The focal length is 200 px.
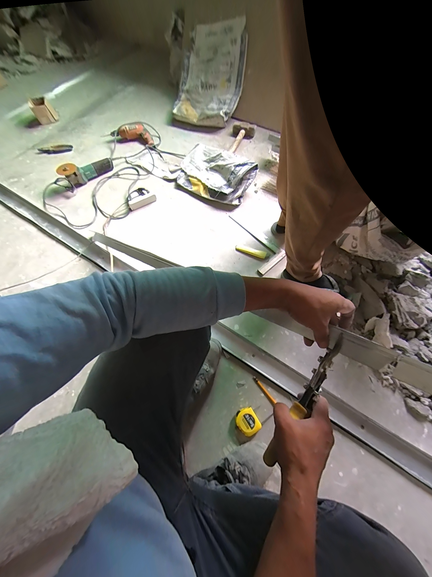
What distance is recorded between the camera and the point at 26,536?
0.359 feet

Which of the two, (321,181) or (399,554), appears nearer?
(399,554)

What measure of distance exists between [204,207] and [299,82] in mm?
739

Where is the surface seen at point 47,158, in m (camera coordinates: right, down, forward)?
(-1.092, -0.846, 1.279)

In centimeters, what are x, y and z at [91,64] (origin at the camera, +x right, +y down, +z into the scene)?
(-99.1, -177.5, 156.4)

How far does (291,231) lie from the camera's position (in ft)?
2.040

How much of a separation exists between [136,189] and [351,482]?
1490 millimetres

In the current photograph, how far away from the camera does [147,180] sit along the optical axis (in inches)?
43.98

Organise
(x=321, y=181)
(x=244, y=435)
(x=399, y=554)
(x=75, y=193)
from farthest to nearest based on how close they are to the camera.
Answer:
(x=75, y=193), (x=244, y=435), (x=321, y=181), (x=399, y=554)

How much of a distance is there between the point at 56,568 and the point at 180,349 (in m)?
0.237

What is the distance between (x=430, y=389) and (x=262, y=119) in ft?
5.200

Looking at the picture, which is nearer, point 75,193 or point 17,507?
point 17,507

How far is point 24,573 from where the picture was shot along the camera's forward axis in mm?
125

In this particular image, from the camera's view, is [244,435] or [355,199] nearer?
[355,199]

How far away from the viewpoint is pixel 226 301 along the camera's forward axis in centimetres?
27.0

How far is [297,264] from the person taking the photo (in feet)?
2.281

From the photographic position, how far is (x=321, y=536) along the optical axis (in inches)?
10.75

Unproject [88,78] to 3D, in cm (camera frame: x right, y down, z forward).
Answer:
(-95.1, -155.8, 146.6)

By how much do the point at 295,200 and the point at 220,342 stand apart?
1.696 ft

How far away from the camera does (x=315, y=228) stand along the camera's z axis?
542 mm

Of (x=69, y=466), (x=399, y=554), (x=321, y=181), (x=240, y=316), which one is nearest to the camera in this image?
(x=69, y=466)

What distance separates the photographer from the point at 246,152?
1175 mm

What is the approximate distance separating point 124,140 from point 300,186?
4.393 feet
